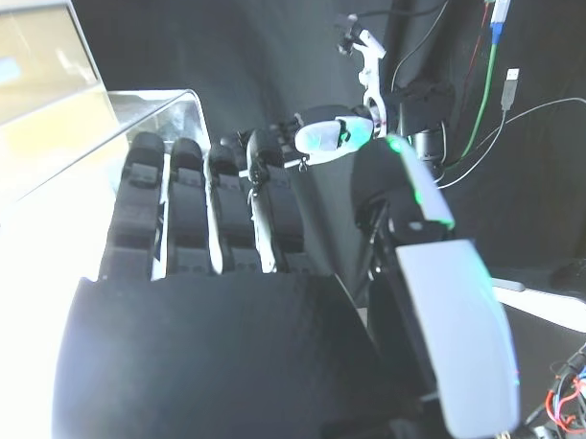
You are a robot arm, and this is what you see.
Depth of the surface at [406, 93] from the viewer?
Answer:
Roughly 386 mm.
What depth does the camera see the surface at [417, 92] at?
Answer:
Roughly 385 mm.
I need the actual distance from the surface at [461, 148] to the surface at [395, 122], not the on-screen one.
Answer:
Roughly 137 mm.
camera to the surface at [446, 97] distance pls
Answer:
Roughly 386 mm.
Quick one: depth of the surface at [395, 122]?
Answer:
Roughly 389 mm.
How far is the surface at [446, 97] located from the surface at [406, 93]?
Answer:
Roughly 52 mm.
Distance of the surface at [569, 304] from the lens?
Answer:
Roughly 343 mm.
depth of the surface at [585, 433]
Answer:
Roughly 230 mm.
